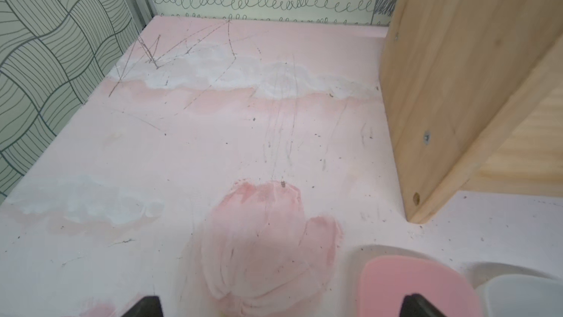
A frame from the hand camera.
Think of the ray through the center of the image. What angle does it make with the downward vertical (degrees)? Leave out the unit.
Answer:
38
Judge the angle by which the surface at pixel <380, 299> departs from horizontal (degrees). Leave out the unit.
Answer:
1
